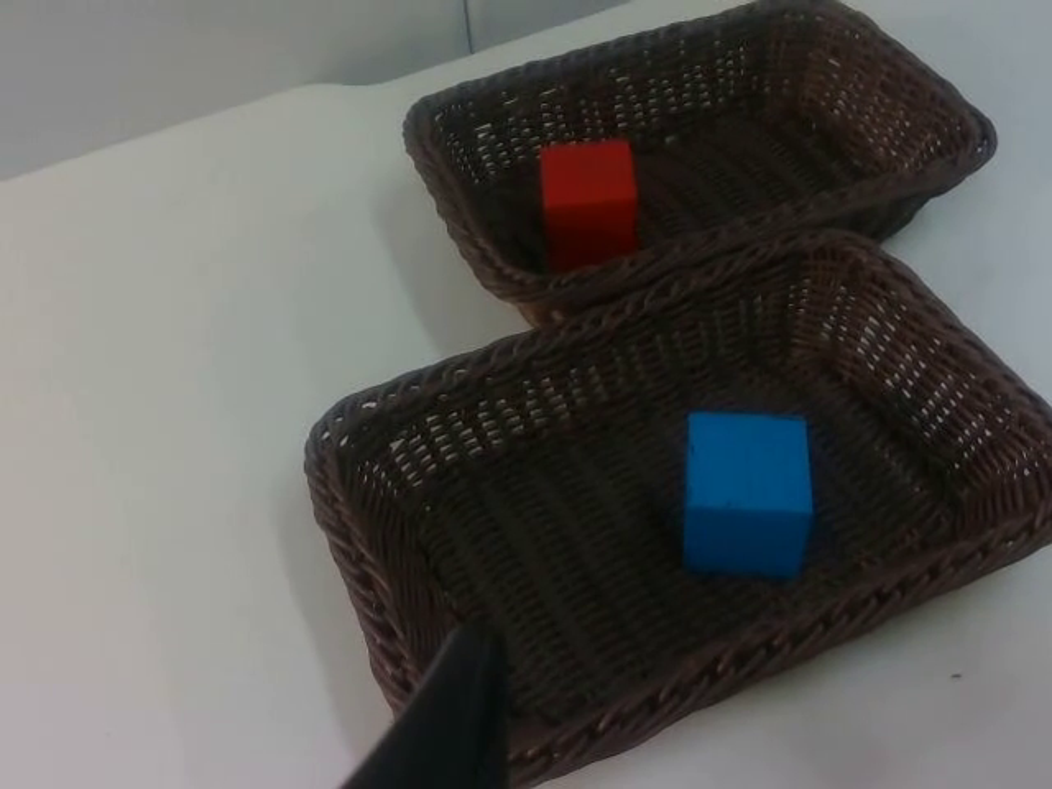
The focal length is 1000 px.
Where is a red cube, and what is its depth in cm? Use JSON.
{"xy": [589, 193], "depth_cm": 52.7}
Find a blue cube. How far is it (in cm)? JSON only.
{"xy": [747, 513], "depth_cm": 40.3}
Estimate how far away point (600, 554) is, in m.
0.451
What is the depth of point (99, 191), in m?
0.666
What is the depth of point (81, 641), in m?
0.450
